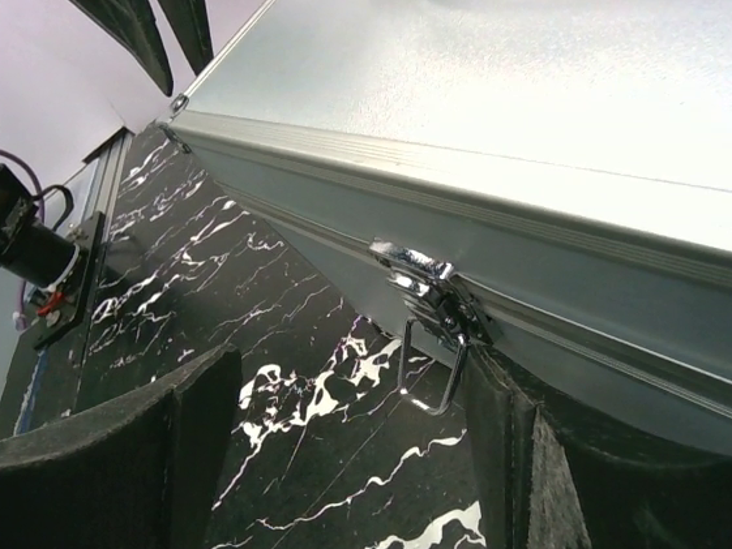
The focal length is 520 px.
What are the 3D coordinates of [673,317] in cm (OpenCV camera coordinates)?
(4.8, 0.7, 7.9)

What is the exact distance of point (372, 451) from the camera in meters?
0.255

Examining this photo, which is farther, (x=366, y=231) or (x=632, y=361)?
(x=366, y=231)

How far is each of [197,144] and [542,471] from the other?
15.2cm

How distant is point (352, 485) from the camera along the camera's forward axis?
0.250 meters

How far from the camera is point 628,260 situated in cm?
7.4

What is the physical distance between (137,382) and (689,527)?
42.2cm

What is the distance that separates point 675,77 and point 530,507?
74 mm

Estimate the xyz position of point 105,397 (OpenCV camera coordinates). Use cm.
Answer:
(-21.5, 10.1, 42.1)

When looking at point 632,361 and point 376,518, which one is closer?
point 632,361

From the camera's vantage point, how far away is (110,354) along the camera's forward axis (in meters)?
0.456

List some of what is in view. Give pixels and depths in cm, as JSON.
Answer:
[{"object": "chrome latch", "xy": [428, 321], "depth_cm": 15.1}]

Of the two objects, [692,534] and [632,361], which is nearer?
[692,534]

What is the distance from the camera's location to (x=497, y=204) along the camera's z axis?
0.085 meters

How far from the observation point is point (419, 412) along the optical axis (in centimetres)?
25.4

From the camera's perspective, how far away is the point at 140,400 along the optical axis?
0.318 feet

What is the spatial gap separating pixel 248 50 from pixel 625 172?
155mm

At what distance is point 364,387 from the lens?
11.07 inches
